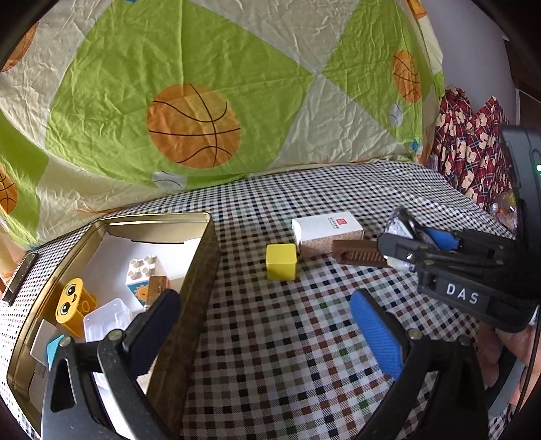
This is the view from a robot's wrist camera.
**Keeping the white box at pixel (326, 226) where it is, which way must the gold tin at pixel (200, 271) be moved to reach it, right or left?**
right

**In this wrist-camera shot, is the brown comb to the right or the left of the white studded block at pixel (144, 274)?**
right

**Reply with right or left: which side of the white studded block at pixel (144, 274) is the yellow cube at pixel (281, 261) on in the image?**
right

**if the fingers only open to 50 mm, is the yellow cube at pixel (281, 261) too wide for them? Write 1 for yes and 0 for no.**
0

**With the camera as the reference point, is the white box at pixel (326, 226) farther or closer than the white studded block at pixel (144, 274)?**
farther

